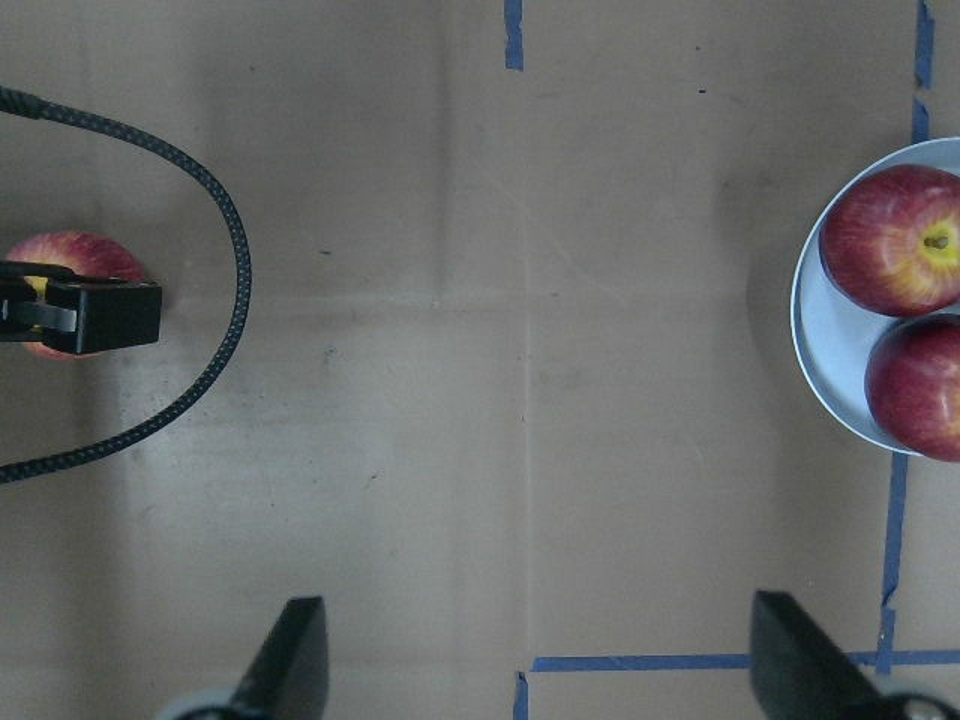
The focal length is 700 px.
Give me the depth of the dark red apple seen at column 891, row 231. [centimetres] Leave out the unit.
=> 34.0
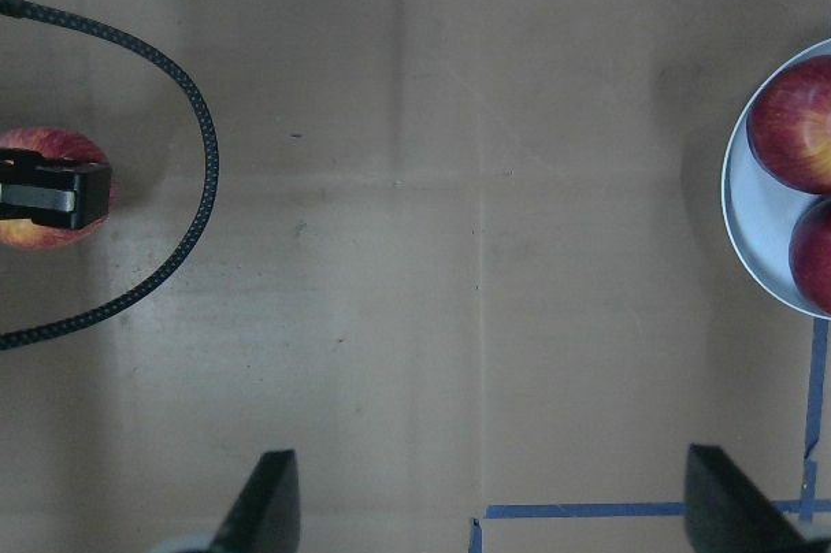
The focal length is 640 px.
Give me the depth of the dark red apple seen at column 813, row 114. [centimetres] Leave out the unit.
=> 34.1
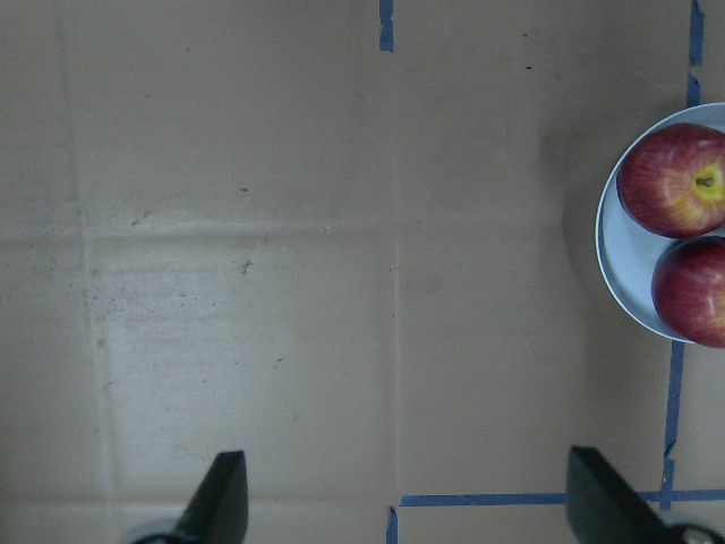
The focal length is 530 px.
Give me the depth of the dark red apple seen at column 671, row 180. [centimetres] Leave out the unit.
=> 34.1
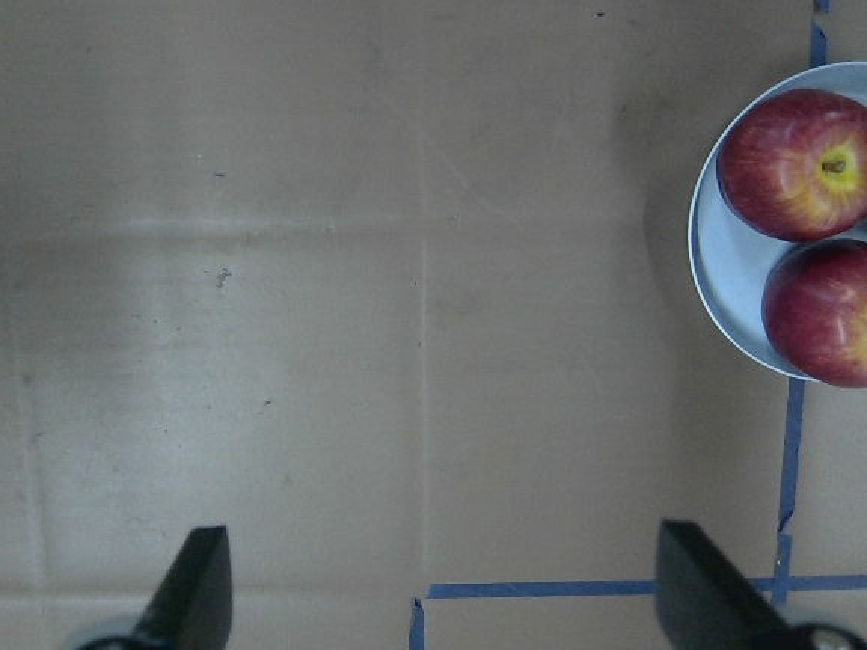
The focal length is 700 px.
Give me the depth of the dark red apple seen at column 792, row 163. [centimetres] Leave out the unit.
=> 34.1
